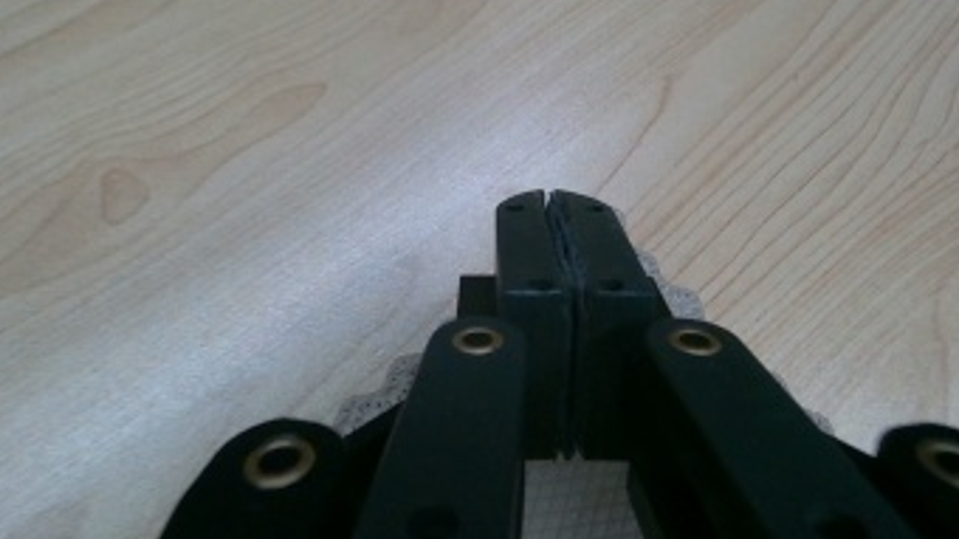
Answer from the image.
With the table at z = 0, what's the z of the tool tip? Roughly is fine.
40mm
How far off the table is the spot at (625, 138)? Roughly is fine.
0mm
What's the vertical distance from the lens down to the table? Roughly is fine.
144mm
